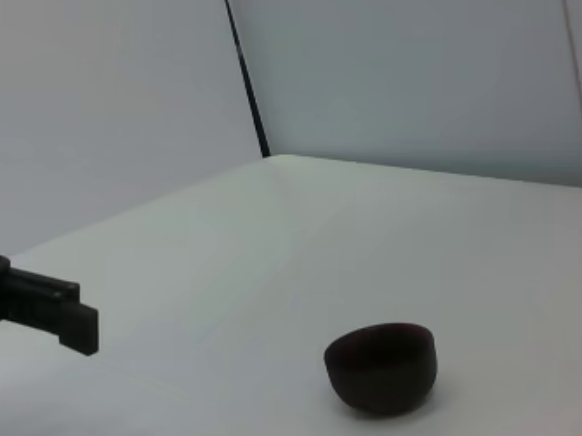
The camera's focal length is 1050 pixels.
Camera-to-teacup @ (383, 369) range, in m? about 0.470 m
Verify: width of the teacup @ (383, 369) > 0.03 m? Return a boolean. true
